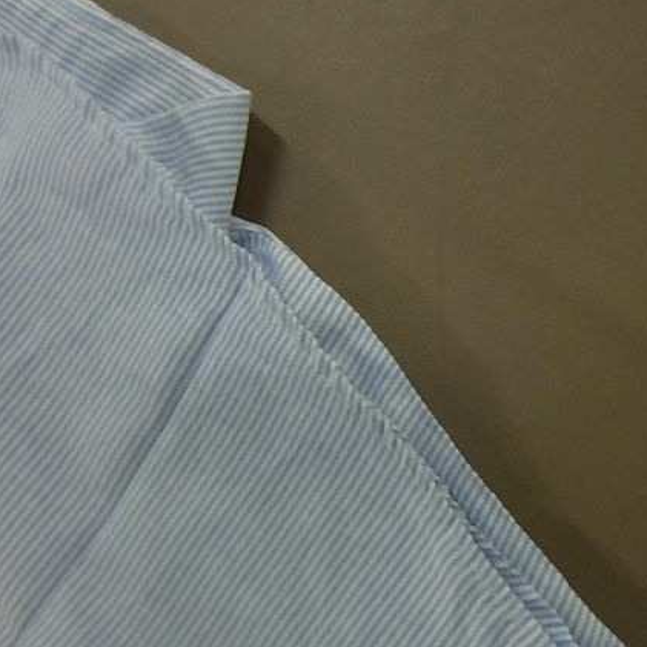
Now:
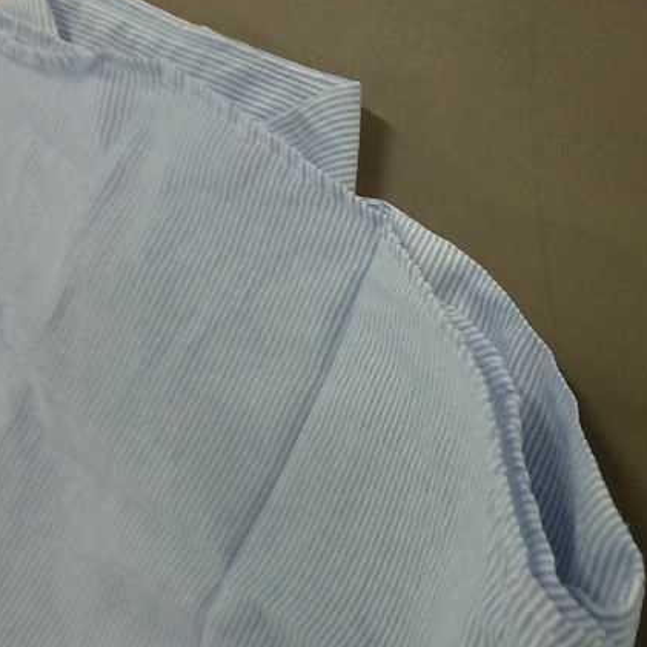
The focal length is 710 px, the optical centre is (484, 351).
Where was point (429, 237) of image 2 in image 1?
[310, 280]
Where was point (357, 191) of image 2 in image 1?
[234, 213]
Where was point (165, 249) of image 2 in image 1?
[3, 257]
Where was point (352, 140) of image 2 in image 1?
[228, 154]
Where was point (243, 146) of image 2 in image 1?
[100, 149]
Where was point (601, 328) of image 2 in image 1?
[488, 399]
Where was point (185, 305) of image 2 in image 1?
[19, 324]
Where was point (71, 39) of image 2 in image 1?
out of view
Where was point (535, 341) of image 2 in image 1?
[412, 408]
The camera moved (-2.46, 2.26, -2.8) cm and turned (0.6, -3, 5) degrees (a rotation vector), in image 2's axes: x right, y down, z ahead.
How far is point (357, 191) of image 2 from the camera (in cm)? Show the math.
Match in image 1: (234, 213)
Lens distortion: small
With the camera's turn undone = (234, 213) rotated by (-0.6, 3, -5) degrees = (265, 243)
Shift in x = 265 - 357 = -92 px
Pixels from centre = 265 - 484 = -219 px
Depth = (focal length * move right - pixels from centre * move ahead) / shift = (710 * (-2.46) - (-219) * (-2.8)) / (-92) = (-1746.6 - 613.2) / (-92) = -2359.8 / (-92) = 25.7 cm
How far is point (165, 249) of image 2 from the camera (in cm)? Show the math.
Match in image 1: (3, 257)
Lens distortion: small
With the camera's turn undone = (3, 257) rotated by (-0.6, 3, -5) degrees = (50, 307)
Shift in x = 50 - 165 = -115 px
Pixels from centre = 50 - 484 = -434 px
Depth = (focal length * move right - pixels from centre * move ahead) / shift = (710 * (-2.46) - (-434) * (-2.8)) / (-115) = (-1746.6 - 1215.2) / (-115) = -2961.8 / (-115) = 25.8 cm
